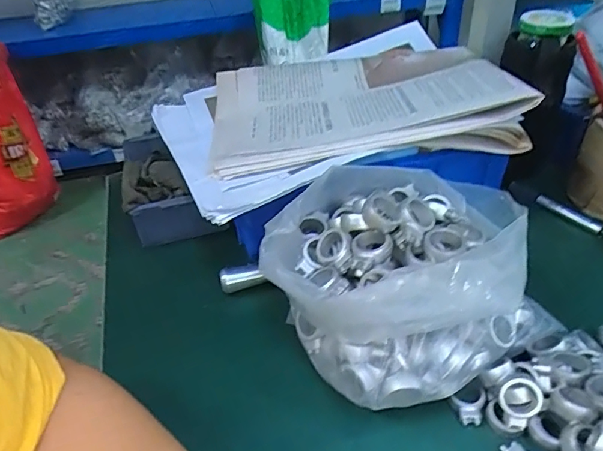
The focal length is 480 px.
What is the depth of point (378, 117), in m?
0.44
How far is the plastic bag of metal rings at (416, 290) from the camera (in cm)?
34.8
